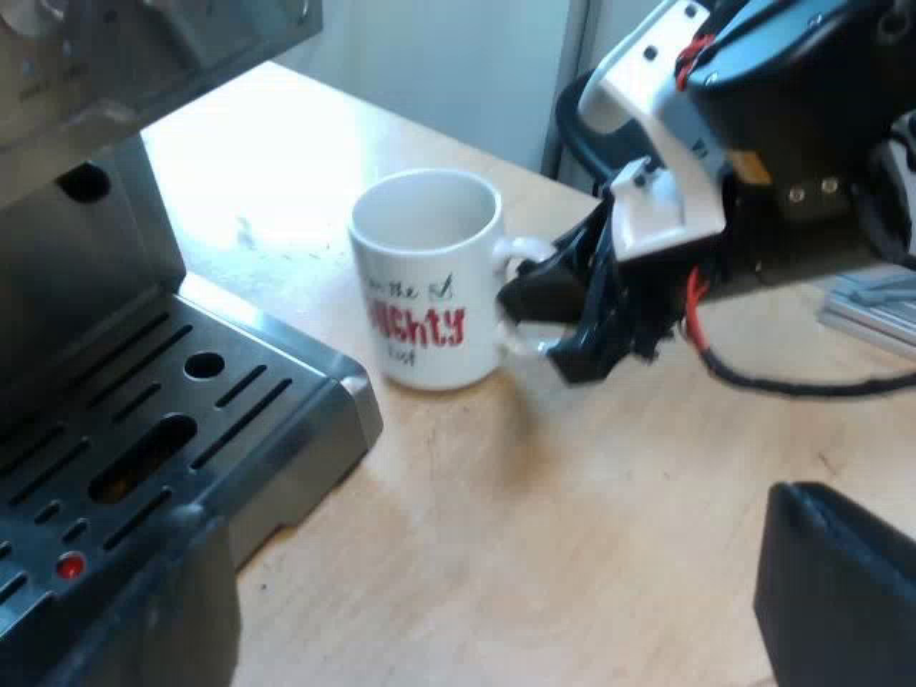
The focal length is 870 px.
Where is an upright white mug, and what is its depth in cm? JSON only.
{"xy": [427, 286], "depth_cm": 42.6}
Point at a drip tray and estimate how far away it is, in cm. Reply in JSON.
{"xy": [143, 430], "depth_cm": 39.1}
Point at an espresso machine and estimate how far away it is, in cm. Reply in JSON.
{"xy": [86, 286], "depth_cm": 41.2}
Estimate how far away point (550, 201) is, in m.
0.65
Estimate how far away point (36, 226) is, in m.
0.37
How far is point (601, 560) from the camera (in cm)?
43.4
